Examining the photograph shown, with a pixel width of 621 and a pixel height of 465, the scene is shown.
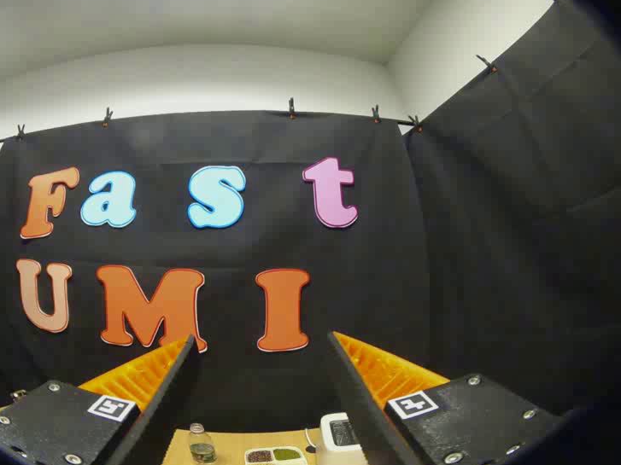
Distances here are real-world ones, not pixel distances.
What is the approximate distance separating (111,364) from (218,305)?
1.347 feet

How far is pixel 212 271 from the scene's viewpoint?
0.682 m

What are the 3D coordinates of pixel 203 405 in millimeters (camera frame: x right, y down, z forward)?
(-269, 569, 584)

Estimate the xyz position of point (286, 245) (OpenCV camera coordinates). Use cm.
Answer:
(-6.5, 4.0, 74.3)

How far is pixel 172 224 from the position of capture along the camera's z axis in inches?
27.45

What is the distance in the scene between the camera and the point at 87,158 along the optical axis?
0.689 m

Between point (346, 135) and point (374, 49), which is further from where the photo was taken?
point (374, 49)

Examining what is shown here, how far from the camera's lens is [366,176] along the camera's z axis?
85.7cm

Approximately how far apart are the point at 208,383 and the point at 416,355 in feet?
2.011

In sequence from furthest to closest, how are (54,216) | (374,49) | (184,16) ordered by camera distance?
(374,49) > (184,16) > (54,216)

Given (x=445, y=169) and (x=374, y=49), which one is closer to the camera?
(x=445, y=169)

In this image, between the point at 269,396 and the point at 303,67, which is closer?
the point at 269,396

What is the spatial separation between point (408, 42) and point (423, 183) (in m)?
2.006

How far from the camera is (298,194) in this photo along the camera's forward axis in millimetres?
792

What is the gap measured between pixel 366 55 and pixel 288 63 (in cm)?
81.3

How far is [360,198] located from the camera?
0.828 metres

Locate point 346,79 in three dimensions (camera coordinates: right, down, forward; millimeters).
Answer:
(379, -1494, 2033)

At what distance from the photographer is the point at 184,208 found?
2.353ft

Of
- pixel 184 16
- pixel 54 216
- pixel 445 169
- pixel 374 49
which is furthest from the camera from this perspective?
pixel 374 49

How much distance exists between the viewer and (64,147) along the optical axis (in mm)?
671

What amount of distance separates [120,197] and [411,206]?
921mm

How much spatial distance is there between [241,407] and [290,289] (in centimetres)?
42.6

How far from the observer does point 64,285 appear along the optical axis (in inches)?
21.65
